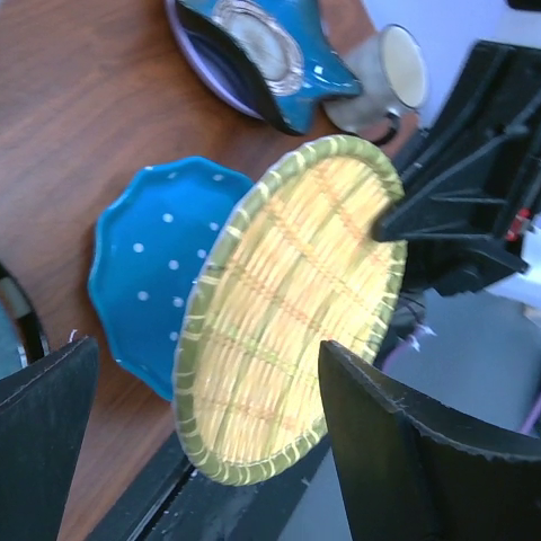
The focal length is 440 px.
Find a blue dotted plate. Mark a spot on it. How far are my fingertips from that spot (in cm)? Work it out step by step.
Where the fingertips would meet: at (207, 346), depth ~ 14.8 cm
Blue dotted plate: at (147, 272), depth ~ 33.8 cm
Ahead = object depth - fingertip depth = 33.8 - 14.8 = 19.0 cm
Right of the fingertips ~ -5.7 cm
Down from the fingertips ~ -2.6 cm
Straight-line distance = sqrt(ahead**2 + right**2 + down**2) = sqrt(19.0**2 + (-5.7)**2 + (-2.6)**2) = 20.0 cm
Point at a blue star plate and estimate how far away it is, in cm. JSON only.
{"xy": [258, 46], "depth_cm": 41.9}
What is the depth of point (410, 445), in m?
0.07
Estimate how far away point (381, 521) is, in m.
0.09
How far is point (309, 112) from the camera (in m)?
0.38
